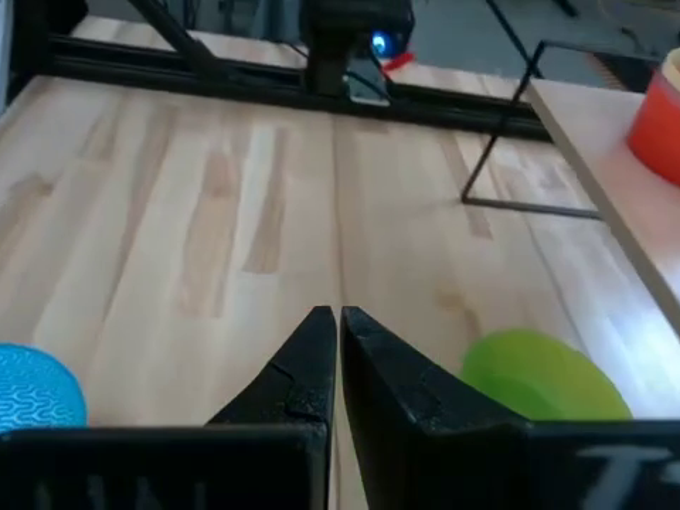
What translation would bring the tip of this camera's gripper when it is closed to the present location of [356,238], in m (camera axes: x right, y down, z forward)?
(0.014, -0.034, 0.343)

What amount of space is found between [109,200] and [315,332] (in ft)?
1.30

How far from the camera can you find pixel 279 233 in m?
0.44

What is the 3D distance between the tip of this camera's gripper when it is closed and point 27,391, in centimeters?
25.0

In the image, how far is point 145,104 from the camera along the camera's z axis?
0.54 m

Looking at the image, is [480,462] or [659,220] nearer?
[480,462]

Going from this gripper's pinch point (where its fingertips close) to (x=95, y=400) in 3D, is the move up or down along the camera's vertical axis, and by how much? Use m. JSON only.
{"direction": "down", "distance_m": 0.078}

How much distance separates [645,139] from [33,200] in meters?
0.50

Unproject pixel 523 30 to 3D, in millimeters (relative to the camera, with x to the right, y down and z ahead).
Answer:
(1268, -1561, 3305)

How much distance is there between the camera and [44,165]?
0.43 m

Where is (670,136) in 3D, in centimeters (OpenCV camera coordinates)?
(22.5, -8.1, 33.3)

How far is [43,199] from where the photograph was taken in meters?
0.40

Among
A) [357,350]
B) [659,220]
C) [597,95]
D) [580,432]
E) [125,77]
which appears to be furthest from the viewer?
[125,77]

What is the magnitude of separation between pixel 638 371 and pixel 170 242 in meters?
0.42

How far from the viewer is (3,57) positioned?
47.7 centimetres

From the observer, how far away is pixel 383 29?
0.54 m

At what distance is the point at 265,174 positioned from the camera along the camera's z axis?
49.1cm

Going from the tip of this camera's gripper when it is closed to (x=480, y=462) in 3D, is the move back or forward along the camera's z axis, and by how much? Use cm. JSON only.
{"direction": "back", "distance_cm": 6.6}

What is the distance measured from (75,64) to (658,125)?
0.60 metres

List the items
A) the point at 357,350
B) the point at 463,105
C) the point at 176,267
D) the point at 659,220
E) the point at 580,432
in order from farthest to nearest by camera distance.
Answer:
the point at 463,105
the point at 176,267
the point at 659,220
the point at 357,350
the point at 580,432

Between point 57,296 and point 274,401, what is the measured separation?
345mm

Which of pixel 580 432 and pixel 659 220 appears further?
pixel 659 220

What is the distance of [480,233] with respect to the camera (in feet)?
1.63

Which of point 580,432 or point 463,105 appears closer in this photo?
point 580,432

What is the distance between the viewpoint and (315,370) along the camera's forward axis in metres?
0.07

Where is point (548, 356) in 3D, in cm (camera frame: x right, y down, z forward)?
(15.4, 7.5, 35.5)

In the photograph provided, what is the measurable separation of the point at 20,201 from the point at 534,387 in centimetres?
46.4
